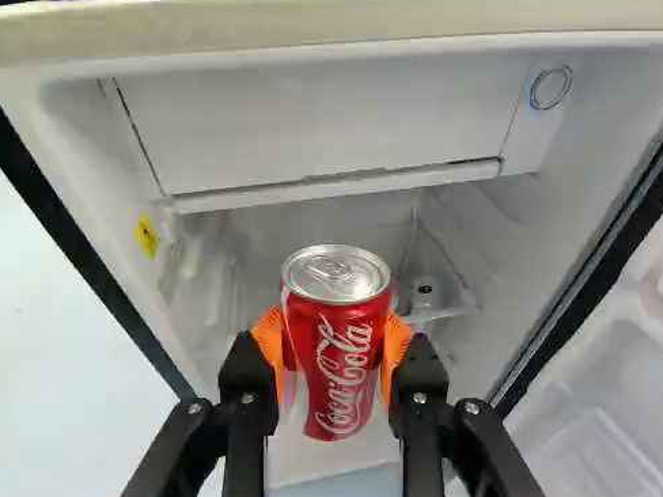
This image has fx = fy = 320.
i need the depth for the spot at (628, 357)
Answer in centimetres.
24.4 cm.
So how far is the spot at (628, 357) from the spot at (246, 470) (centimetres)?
29.9 cm.
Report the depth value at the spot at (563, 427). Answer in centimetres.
31.1 cm.
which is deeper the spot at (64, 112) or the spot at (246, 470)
The spot at (64, 112).
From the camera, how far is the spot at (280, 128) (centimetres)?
27.3 cm.
